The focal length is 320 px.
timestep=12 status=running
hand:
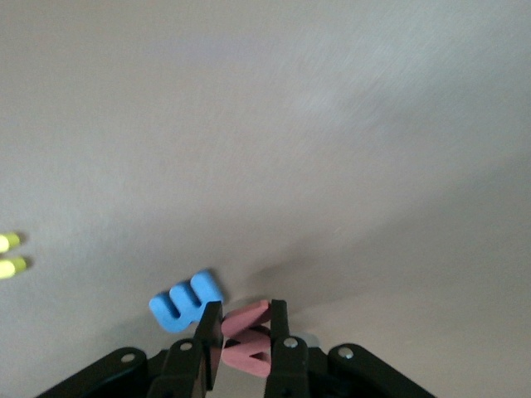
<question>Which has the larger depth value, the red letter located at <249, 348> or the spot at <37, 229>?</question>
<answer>spot at <37, 229></answer>
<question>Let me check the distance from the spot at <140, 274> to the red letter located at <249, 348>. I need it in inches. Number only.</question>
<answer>3.1</answer>
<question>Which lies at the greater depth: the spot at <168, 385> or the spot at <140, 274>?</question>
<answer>spot at <140, 274></answer>
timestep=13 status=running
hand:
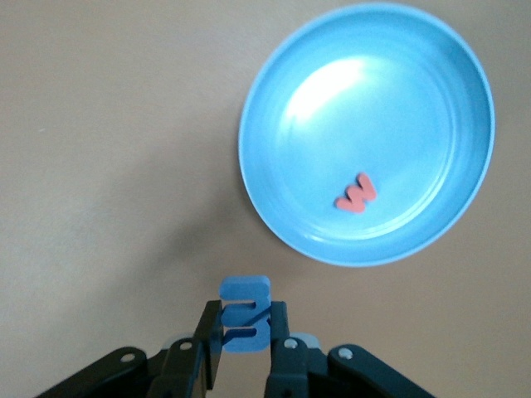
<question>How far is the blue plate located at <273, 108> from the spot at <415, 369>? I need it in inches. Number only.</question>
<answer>11.7</answer>
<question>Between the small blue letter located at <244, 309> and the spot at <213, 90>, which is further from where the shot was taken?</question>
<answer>spot at <213, 90></answer>
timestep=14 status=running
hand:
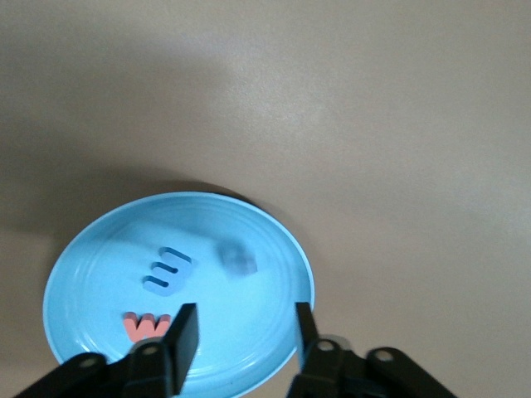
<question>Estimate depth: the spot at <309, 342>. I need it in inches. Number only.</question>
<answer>4.7</answer>
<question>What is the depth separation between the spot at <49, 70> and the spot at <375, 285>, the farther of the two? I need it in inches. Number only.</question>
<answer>4.1</answer>
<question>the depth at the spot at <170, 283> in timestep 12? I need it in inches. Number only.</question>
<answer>7.2</answer>
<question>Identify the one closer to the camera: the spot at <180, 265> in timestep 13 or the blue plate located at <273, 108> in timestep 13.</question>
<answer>blue plate located at <273, 108> in timestep 13</answer>
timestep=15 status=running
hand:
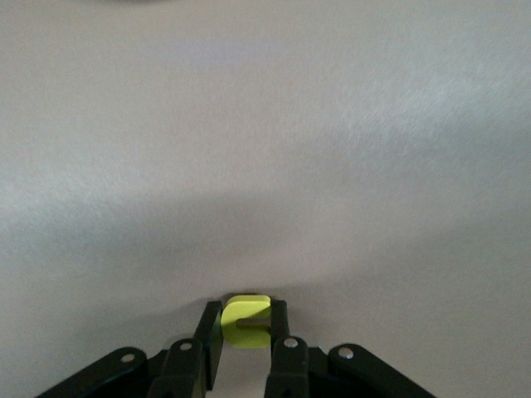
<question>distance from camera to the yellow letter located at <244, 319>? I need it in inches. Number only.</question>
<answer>5.9</answer>
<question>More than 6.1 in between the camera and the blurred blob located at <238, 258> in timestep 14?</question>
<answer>yes</answer>
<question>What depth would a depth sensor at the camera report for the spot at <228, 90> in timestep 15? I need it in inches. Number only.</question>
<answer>6.1</answer>
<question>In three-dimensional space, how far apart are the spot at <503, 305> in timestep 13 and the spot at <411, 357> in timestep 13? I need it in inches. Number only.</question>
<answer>4.0</answer>
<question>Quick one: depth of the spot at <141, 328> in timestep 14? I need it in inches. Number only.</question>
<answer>9.9</answer>
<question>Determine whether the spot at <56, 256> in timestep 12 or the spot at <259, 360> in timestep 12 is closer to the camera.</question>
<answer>spot at <259, 360> in timestep 12</answer>
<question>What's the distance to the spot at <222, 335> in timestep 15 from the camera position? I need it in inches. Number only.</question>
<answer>6.0</answer>
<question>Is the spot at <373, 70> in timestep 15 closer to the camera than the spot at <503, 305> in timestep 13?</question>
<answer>yes</answer>
